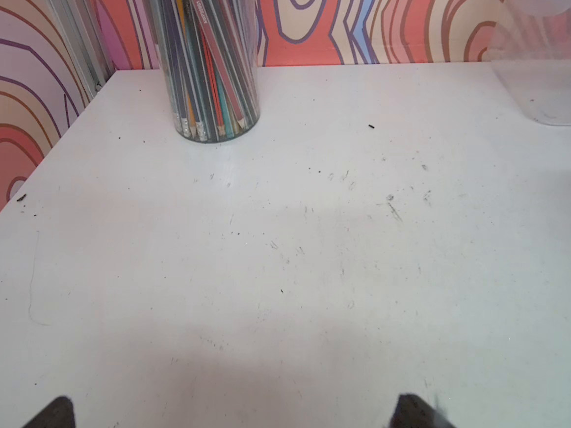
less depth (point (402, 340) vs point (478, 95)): point (402, 340)
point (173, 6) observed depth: 0.224 meters
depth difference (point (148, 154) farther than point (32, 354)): 0.122 meters
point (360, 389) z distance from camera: 0.162 meters
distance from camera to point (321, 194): 0.252 meters
